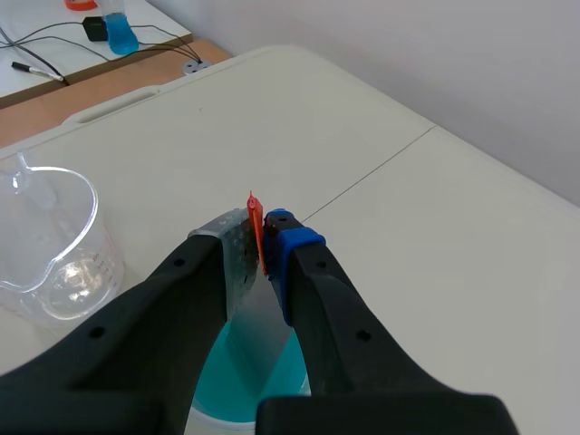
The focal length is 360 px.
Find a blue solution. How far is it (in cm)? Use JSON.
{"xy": [123, 43], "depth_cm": 84.8}
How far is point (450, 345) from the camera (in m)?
0.263
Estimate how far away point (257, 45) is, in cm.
80.0
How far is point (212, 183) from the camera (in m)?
0.348
